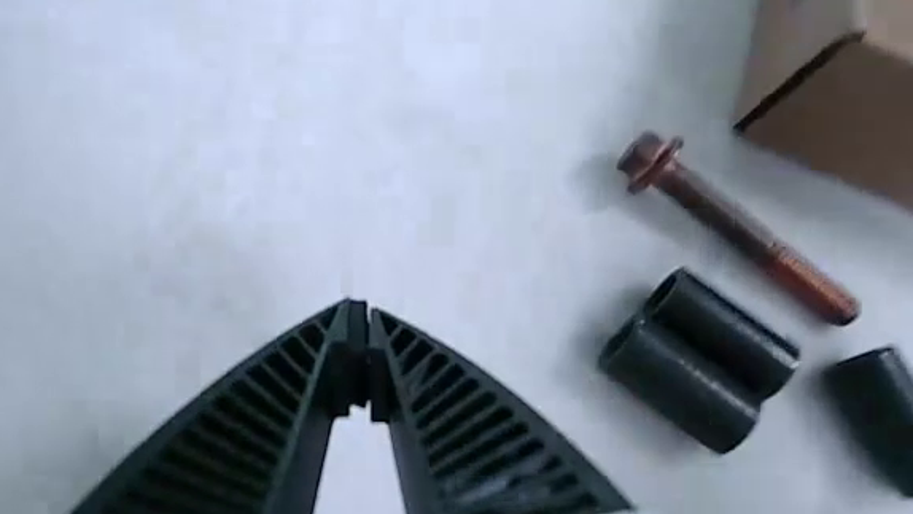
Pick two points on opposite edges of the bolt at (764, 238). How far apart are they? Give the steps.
True span ≈ 7.1 cm
Edge pixels: (628, 147), (855, 298)
Apparent span = √((855 - 628)² + (298 - 147)²) = 273 px
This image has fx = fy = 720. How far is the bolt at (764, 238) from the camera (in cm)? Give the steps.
Depth = focal length · true span / apparent span = 720 · 7.1 / 273 = 18.7 cm
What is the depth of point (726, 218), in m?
0.190
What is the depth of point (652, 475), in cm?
16.9
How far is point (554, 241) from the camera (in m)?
0.192
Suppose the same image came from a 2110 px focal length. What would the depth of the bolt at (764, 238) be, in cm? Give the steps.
Depth = focal length · true span / apparent span = 2110 · 7.1 / 273 = 54.9 cm
